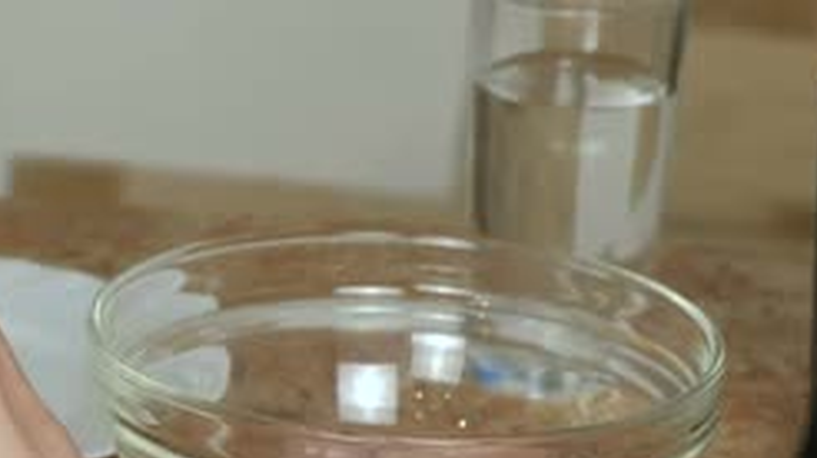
**Question:** How long would a straight line from the white plate at (18,316) to the clear glass bowl at (403,426) be?
**Answer:** 0.17 m

**Question:** The clear glass bowl at (403,426) is how far from the camera?
**Answer:** 1.38 m

**Question:** Depth estimate for the white plate, please.
**Answer:** 1.49 m

